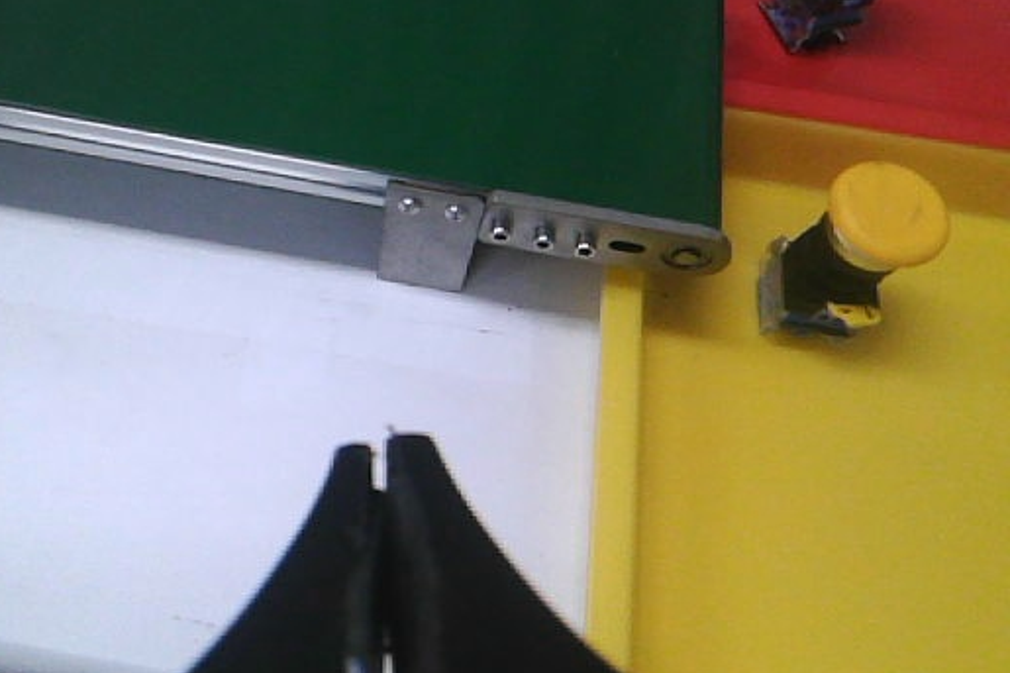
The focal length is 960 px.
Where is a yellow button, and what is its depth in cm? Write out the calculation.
Position in the image: (889, 216)
Edge pixels: (830, 215), (946, 215)
Size in pixels = 946 - 830 = 116 px
Real size: about 3.6 cm
Distance = focal length * real size / size in pixels = 960 * 3.6 / 116 = 29.8 cm
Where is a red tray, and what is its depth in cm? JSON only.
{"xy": [920, 69], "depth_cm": 43.7}
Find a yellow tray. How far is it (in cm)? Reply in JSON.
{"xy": [803, 538], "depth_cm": 33.5}
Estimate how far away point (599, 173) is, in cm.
32.1
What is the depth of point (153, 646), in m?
0.310
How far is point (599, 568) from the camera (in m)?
0.304
